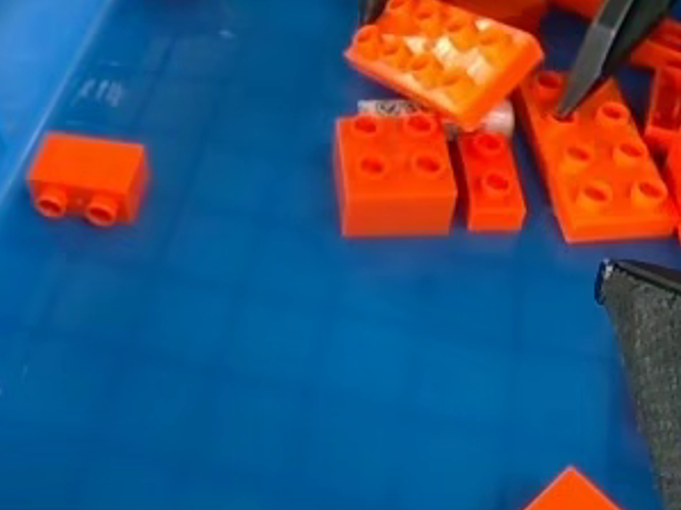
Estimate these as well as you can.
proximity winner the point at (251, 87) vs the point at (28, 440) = The point at (28, 440).
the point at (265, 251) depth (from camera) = 247 millimetres.
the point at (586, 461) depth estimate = 218 millimetres.
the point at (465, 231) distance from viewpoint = 256 millimetres.
